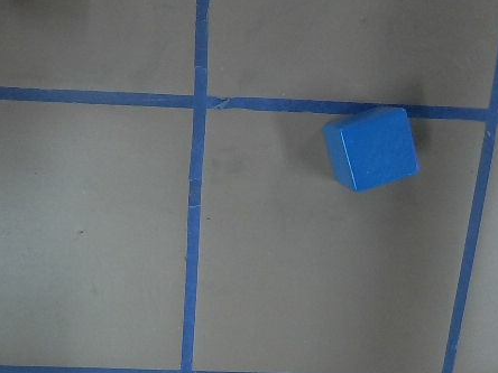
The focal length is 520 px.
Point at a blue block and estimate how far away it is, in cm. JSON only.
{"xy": [371, 150], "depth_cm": 37.4}
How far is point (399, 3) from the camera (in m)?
0.399
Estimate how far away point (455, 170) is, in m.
0.431
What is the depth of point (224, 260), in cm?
44.4
